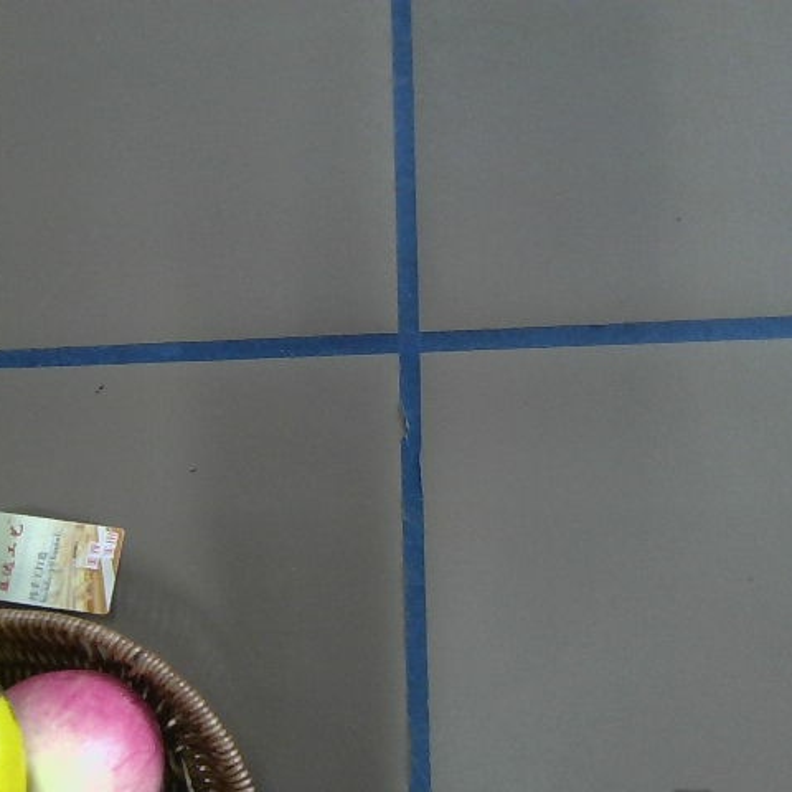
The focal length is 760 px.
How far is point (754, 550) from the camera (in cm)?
34.1
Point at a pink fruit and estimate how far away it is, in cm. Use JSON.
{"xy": [86, 733], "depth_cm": 30.8}
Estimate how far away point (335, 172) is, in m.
0.380
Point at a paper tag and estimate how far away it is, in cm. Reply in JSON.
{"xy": [50, 563], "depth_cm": 37.7}
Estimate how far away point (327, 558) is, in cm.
36.8
